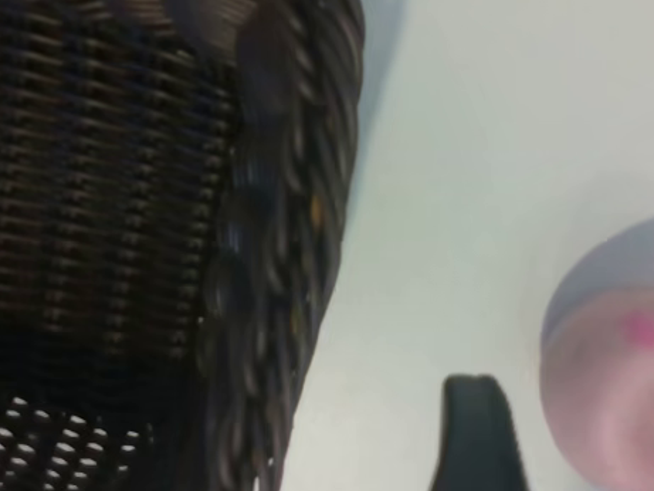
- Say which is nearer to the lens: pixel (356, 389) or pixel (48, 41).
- pixel (48, 41)
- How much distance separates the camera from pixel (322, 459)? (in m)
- roughly 0.284 meters
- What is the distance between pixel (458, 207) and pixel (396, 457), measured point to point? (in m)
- roughly 0.098 meters
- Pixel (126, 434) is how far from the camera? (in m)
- roughly 0.249 meters
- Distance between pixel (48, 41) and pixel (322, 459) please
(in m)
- roughly 0.178 meters
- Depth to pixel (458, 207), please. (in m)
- roughly 0.261 meters
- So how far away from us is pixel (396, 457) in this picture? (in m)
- roughly 0.281 meters
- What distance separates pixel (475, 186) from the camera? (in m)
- roughly 0.258 meters
